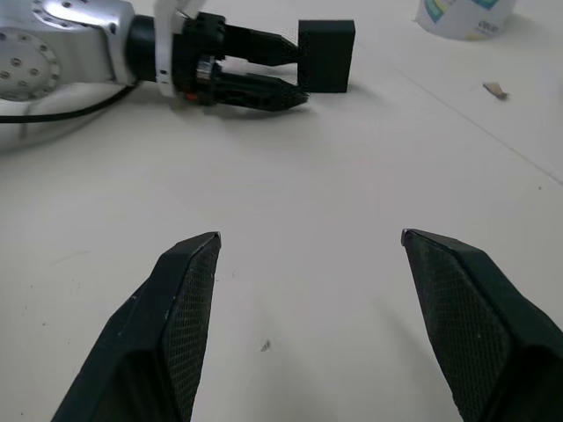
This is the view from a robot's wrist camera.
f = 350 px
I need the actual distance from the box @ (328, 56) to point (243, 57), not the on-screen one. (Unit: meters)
0.075 m or so.
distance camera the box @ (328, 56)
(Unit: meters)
Looks like 0.277 m.
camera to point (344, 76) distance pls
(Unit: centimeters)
The camera is 29.0 cm from point (344, 76).
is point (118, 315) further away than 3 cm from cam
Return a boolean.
true
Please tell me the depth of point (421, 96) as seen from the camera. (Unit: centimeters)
Approximately 30.3 cm.
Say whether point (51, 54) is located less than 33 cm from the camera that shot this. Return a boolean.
true
